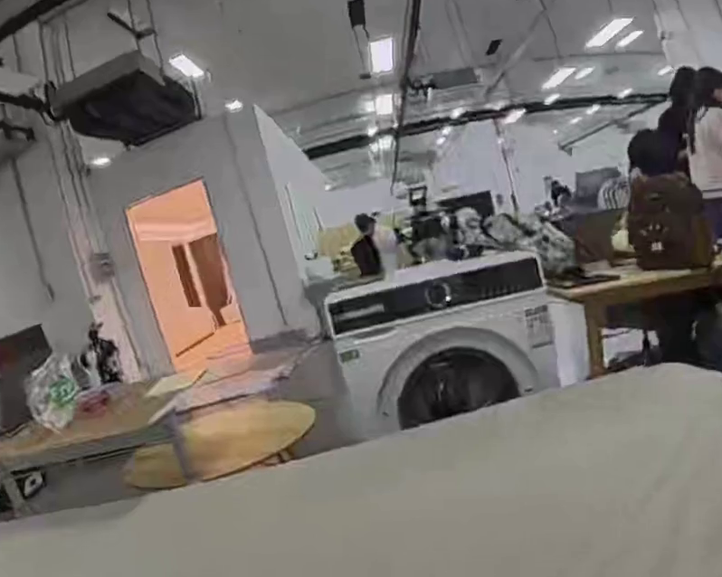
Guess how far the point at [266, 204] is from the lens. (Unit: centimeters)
Roughly 613.4 centimeters.
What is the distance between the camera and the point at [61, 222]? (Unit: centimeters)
Maybe 546.9 centimeters.
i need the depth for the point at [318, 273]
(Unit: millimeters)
About 6432 millimeters from the camera.
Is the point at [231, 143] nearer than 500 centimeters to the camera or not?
no
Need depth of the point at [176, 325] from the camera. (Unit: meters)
6.276 meters or so.
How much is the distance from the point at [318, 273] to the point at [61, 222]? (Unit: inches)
roughly 125.5 inches
